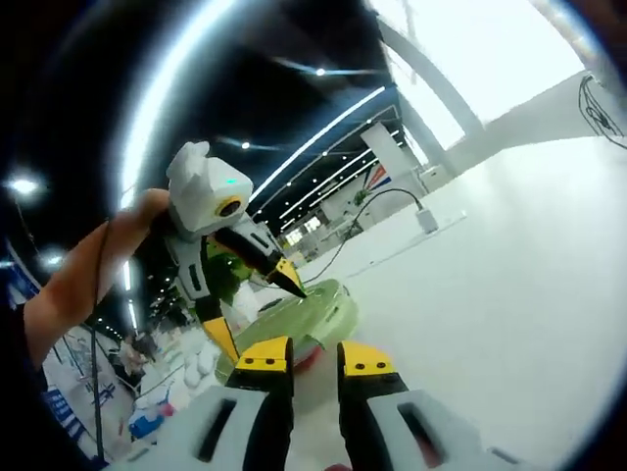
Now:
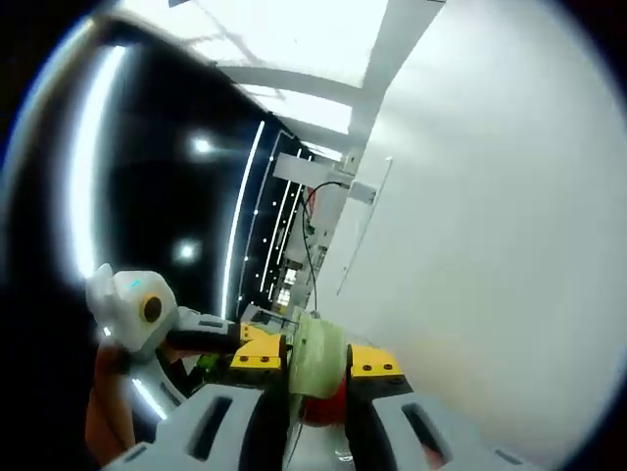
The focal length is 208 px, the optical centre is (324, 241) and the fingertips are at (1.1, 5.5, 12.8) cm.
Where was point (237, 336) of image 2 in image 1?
[275, 262]
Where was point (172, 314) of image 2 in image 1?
[236, 217]
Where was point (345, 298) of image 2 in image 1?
[357, 284]
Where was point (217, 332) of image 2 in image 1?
[260, 249]
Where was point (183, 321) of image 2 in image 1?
[238, 225]
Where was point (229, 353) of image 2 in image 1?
[257, 271]
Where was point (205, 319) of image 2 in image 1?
[257, 233]
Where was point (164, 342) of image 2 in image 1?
[213, 233]
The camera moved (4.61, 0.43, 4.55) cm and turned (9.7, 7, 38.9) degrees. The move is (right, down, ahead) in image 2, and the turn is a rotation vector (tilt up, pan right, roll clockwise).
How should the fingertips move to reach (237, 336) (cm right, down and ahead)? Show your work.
Match in image 1: (275, 262)
Lens distortion: too large to triangulate
Estimated depth: about 17.7 cm
Right of the camera: about -8.6 cm
Down from the camera: about 9.4 cm
Offset = (right, down, depth) - fingertips = (-8.6, 9.4, 17.7) - (1.1, 5.5, 12.8) = (-9.7, 3.9, 4.9) cm
Would the fingertips close on that exact spot? no
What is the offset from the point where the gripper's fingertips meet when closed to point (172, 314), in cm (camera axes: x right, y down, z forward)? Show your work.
Match in image 1: (236, 217)
Lens distortion: too large to triangulate
Estimated depth: about 15.3 cm
Right of the camera: about -14.8 cm
Down from the camera: about 7.2 cm
Offset = (right, down, depth) - fingertips = (-14.8, 7.2, 15.3) - (1.1, 5.5, 12.8) = (-15.9, 1.7, 2.5) cm
Would the fingertips close on that exact spot? no
